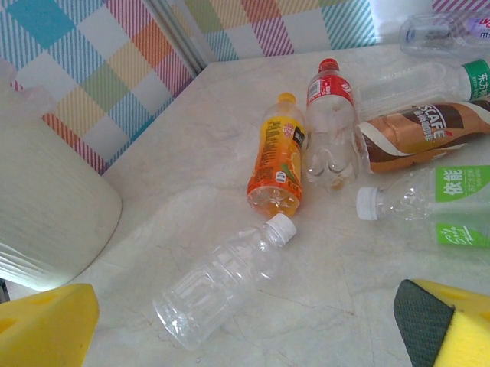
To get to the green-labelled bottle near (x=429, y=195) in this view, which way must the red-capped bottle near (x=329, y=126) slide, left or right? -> Right.
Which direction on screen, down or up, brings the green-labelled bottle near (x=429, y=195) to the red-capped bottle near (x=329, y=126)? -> Up.
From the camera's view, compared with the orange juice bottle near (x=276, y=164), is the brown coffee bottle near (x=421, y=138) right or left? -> Right.
